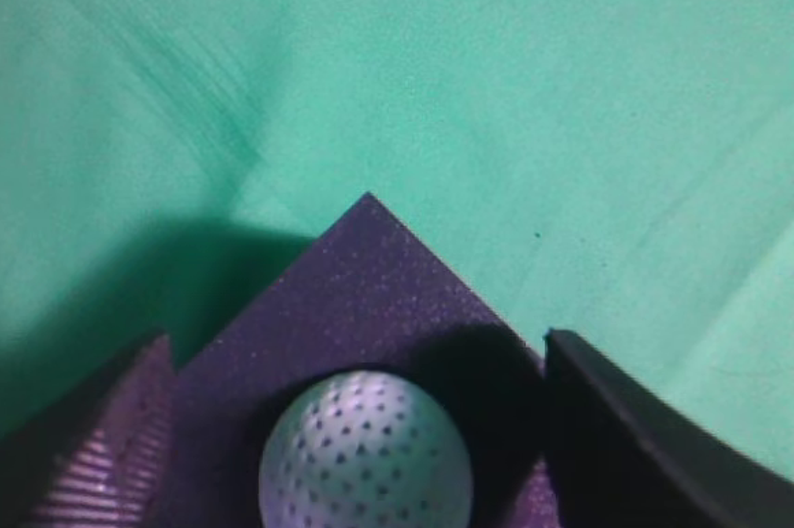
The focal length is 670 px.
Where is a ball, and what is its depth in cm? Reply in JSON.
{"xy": [367, 456], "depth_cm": 11.9}
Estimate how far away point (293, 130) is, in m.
0.248
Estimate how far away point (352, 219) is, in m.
0.149
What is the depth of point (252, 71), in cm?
25.6
